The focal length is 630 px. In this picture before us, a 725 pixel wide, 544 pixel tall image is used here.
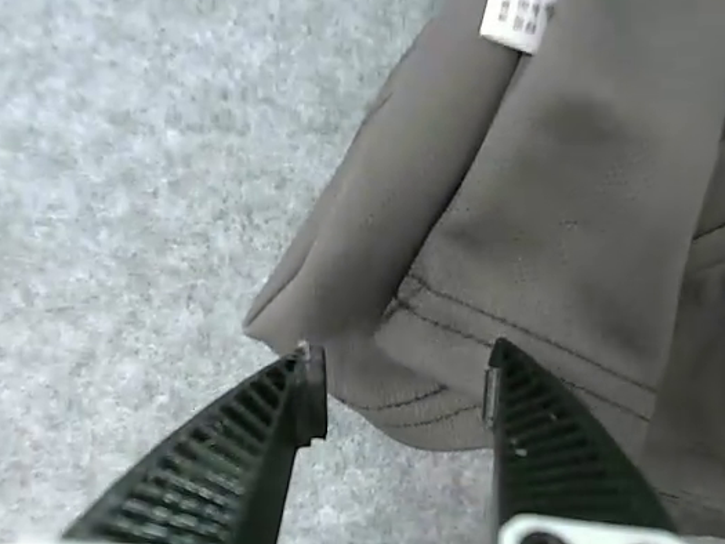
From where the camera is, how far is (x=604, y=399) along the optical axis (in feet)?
0.427

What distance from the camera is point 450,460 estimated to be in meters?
0.167

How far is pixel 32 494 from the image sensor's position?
0.166m

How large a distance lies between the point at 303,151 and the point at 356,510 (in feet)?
0.314

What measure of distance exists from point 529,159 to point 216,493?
0.267ft

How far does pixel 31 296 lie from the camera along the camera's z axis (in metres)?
0.152

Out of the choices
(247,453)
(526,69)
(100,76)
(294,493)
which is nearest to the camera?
(247,453)

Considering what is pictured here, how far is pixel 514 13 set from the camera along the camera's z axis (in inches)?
4.61

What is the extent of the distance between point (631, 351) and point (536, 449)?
0.048 metres

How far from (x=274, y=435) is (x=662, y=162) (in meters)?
0.087

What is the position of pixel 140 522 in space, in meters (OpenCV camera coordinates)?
(-0.028, 0.032, 0.081)

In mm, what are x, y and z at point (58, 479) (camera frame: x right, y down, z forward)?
(-79, 54, 165)

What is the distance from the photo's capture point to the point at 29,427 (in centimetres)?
16.1

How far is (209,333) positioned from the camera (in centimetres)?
15.6

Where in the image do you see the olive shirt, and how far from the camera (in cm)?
(580, 200), 12.3 cm

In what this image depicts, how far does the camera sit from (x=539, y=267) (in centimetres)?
12.7

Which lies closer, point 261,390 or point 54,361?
point 261,390

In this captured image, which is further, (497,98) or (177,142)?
(177,142)
